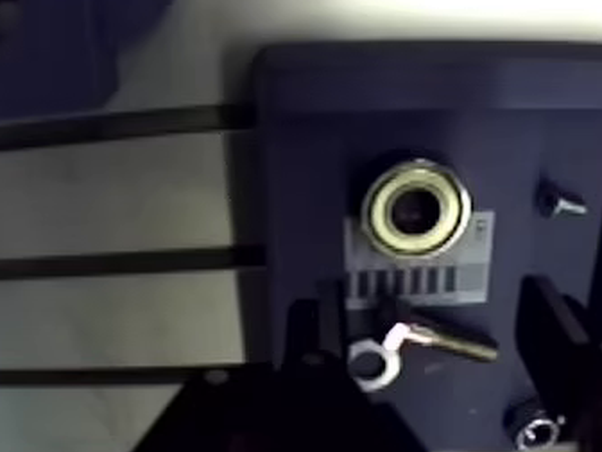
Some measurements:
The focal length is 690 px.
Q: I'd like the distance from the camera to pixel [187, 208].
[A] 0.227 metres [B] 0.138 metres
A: A
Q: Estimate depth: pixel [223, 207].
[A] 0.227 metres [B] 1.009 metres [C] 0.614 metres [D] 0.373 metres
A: A
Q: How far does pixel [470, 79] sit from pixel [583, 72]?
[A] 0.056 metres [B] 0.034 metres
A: B
